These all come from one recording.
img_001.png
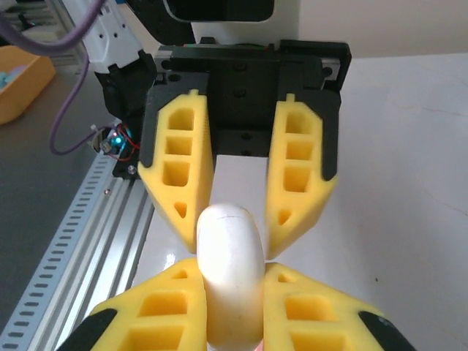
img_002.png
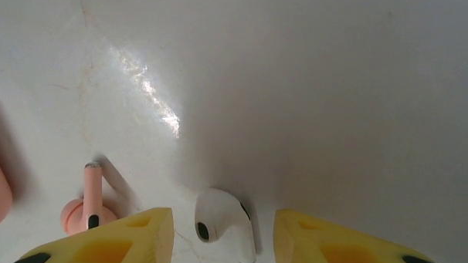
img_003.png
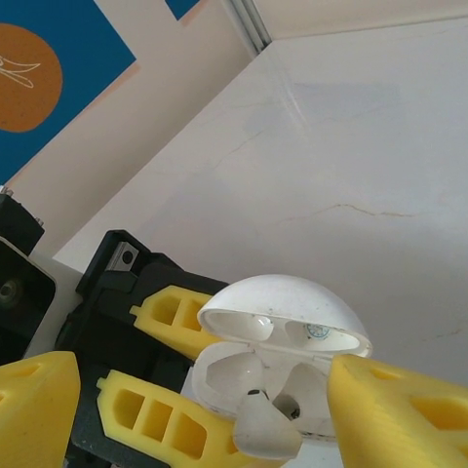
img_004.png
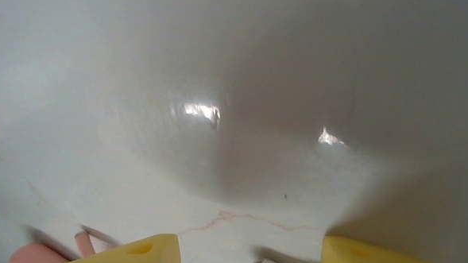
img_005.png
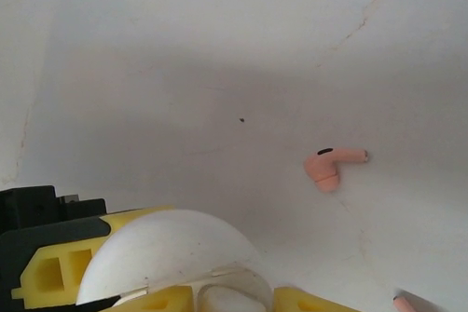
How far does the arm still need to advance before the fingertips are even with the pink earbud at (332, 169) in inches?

The pink earbud at (332, 169) is 4.0 in ahead.

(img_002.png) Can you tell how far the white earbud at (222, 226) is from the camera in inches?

Roughly 3.6 in from the viewpoint.

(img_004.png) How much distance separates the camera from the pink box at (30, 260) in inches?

I'd say 6.8 in.

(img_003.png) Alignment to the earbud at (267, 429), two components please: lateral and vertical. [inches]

Jog 0.6 in right and 0.5 in down.

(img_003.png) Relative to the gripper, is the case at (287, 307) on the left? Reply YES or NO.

NO

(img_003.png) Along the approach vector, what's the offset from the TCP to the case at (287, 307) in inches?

About 0.4 in, forward only.

